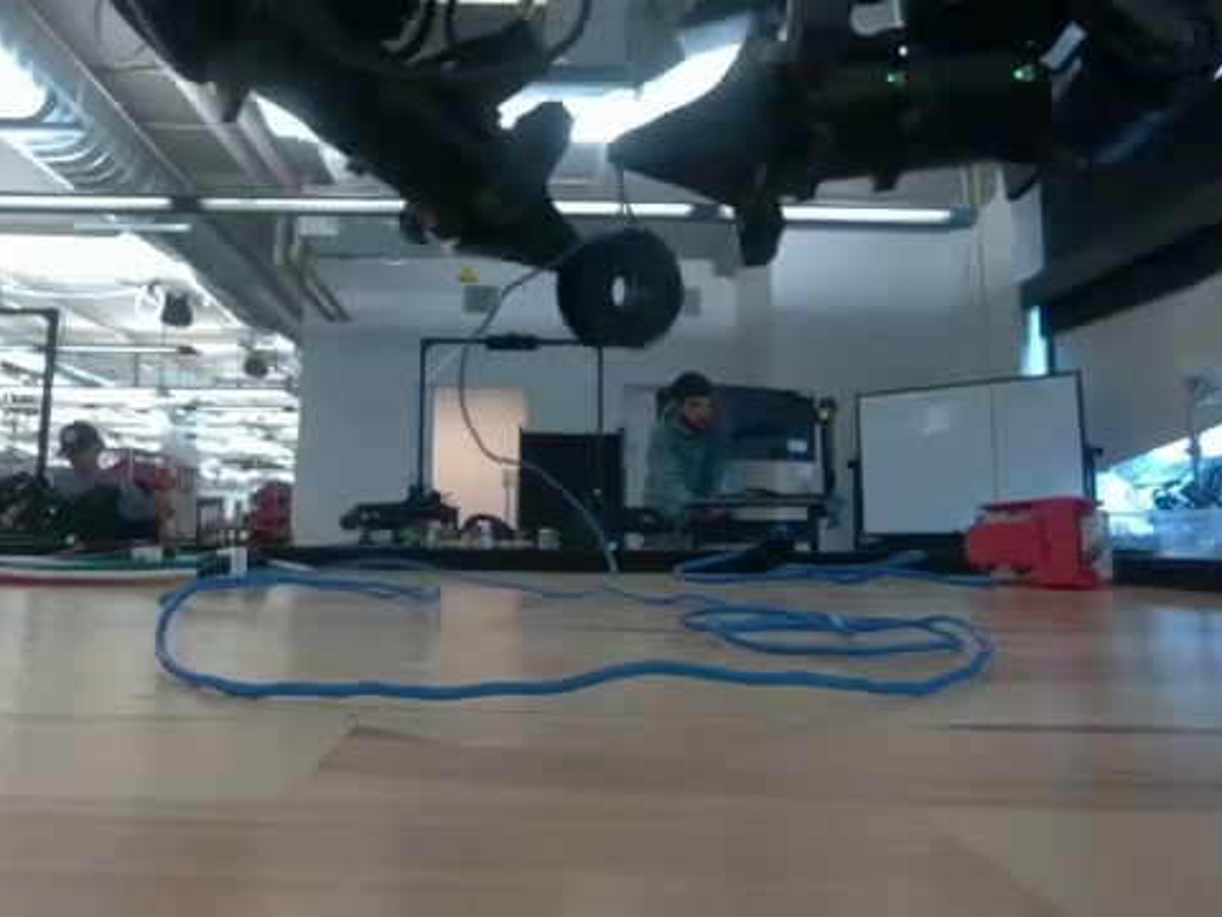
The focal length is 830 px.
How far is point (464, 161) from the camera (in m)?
0.43
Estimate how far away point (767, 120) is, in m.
0.39
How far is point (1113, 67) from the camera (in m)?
0.39
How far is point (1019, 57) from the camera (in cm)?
39.7
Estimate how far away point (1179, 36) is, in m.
0.37
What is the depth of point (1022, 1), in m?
0.41
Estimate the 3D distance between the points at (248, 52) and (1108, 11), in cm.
39.6
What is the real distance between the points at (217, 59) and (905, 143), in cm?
33.2
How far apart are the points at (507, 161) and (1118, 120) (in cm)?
29.6
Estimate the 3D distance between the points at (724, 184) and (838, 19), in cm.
10.5
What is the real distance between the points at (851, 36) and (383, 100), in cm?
21.4
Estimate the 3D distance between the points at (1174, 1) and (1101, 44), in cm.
3.4
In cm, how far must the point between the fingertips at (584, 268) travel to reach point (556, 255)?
2.7
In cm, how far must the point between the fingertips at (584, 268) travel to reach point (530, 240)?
4.6
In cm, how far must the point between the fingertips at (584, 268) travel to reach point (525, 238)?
5.0
